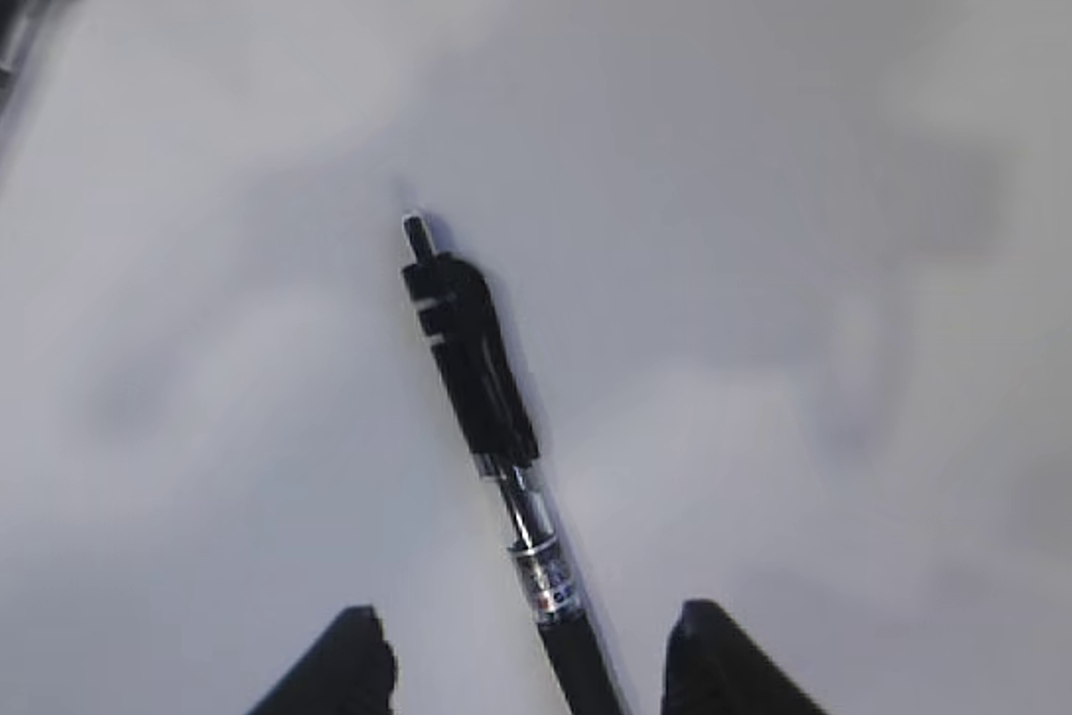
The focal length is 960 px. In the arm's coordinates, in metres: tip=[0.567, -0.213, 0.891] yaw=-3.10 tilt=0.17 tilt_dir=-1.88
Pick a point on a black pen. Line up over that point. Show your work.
Black pen: pixel (446, 288)
Going straight down, the gripper lands at: (490, 437)
Offset right in the image ≈ -0.009 m
Offset up in the image ≈ 0.031 m
Image right, in the arm's axes = (cos(yaw), sin(yaw)) = (cos(-3.10), sin(-3.10)) = (-0.999, -0.042)
Image up, in the arm's axes = (-sin(yaw), cos(yaw)) = (0.042, -0.999)
Move = offset right × image right + offset up × image up = -0.009 × (-0.999, -0.042) + 0.031 × (0.042, -0.999) = (0.010, -0.031) m
Target = tip + move = (0.567, -0.213) + (0.010, -0.031) = (0.577, -0.244) m
Length of the move = √(0.010² + (-0.031)²) = 0.033 m
Lined up already (within 0.02 m)? 0.033 ≥ 0.02, so no
